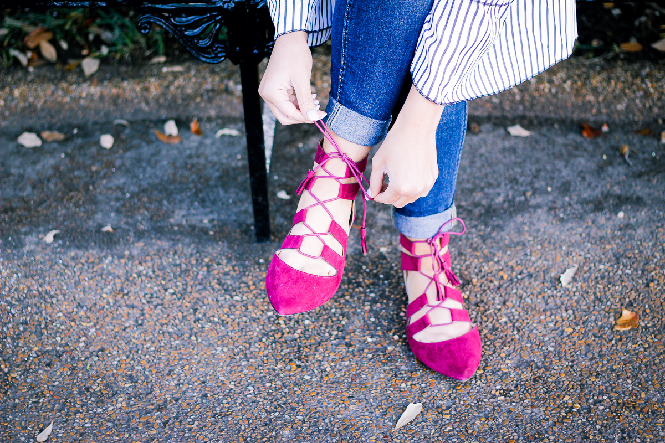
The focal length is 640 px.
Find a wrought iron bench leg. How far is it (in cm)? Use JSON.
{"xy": [256, 150], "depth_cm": 95.1}
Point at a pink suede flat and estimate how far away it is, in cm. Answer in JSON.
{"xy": [297, 281], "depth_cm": 79.4}
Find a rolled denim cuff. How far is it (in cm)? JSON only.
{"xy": [424, 223], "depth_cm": 87.9}
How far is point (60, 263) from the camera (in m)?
1.01
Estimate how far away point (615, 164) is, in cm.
119.4
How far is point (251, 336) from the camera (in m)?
0.93
